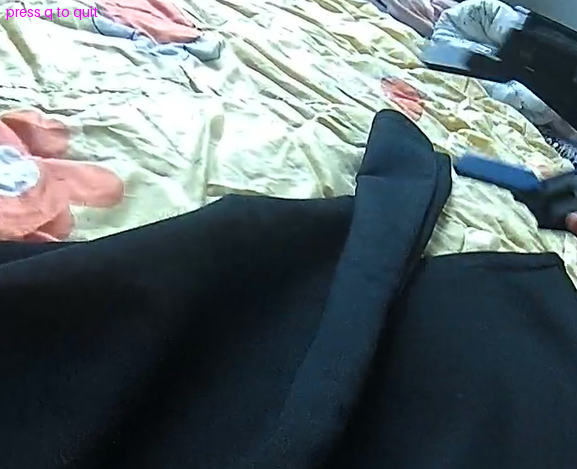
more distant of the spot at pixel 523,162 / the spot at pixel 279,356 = spot at pixel 523,162
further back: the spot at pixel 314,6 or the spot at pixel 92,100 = spot at pixel 314,6
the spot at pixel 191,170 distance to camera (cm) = 30.4
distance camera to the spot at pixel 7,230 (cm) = 21.6
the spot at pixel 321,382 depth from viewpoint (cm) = 20.6
